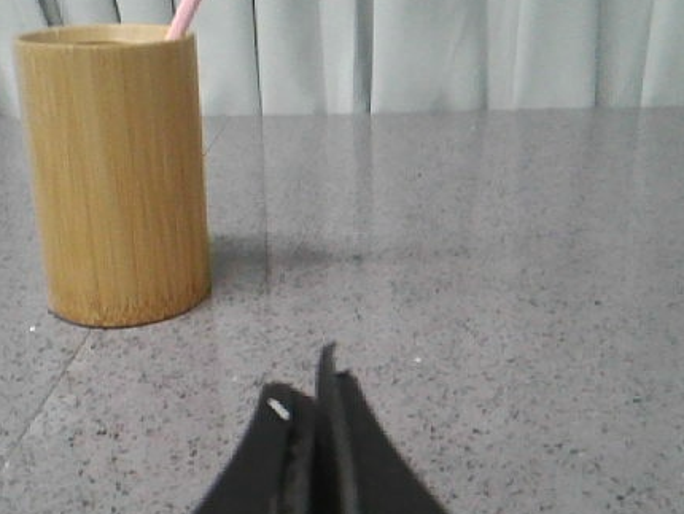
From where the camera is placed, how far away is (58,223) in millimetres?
346

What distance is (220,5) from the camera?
727 mm

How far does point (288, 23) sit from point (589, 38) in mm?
277

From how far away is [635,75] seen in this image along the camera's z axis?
2.460 feet

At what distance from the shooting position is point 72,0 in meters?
0.720

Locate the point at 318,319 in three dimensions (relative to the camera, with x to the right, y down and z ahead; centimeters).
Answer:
(-1.1, 2.9, 36.9)

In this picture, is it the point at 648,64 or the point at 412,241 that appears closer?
the point at 412,241

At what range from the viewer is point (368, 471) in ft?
0.286

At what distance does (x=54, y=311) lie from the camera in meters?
0.371

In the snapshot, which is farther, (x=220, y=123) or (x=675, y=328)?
(x=220, y=123)

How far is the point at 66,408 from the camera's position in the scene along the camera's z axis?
0.302 m

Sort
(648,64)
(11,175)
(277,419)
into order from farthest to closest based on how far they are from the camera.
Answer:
(648,64) → (11,175) → (277,419)

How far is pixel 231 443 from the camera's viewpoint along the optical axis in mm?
282

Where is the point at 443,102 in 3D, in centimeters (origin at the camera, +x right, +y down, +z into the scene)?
(9.8, -15.0, 76.3)

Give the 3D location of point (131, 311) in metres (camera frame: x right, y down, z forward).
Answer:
(-0.097, 0.025, 0.358)

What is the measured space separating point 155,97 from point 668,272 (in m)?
0.269

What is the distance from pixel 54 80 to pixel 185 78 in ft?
0.183

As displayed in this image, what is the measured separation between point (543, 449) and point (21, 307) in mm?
253

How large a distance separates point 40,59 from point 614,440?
265 mm

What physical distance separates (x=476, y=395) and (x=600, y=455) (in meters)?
0.051

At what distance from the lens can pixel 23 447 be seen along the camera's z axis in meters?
0.280

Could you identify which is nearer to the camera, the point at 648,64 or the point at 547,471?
the point at 547,471

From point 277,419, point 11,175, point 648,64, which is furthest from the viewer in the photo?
point 648,64
